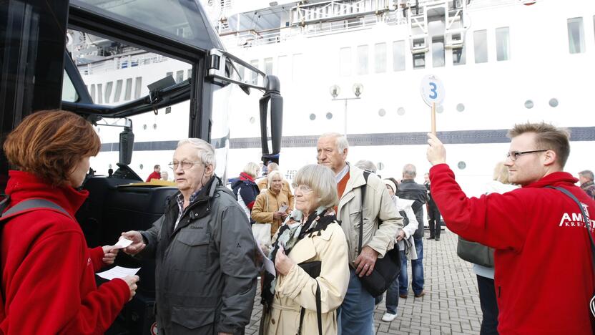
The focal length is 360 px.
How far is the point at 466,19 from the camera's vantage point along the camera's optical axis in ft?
41.3

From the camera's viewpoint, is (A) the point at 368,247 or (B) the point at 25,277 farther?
(A) the point at 368,247

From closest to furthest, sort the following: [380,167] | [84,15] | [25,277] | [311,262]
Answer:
1. [25,277]
2. [311,262]
3. [84,15]
4. [380,167]

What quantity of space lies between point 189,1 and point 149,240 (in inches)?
78.6

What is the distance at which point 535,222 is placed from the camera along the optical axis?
4.84ft

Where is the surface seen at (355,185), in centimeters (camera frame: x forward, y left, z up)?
(247, -40, -12)

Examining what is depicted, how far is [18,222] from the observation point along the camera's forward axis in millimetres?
1057

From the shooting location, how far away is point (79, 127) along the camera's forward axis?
47.1 inches

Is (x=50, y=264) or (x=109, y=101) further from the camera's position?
(x=109, y=101)

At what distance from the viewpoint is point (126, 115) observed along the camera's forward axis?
401cm

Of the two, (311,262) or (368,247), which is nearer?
(311,262)

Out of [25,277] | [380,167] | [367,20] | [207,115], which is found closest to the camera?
[25,277]

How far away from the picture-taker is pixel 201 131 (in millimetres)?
2928

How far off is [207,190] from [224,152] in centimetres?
137

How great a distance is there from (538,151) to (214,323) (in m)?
1.72

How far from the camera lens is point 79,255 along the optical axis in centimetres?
112

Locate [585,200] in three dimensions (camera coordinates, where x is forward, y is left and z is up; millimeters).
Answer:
(1549, -1242, -140)

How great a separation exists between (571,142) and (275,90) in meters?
12.0

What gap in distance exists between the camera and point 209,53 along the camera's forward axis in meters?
2.89

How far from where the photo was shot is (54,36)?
1.87 m

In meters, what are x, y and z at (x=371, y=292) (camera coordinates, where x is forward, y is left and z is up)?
(2.37, -0.49, -0.82)

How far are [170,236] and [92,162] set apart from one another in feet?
7.91

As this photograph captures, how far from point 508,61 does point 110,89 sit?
1281 centimetres
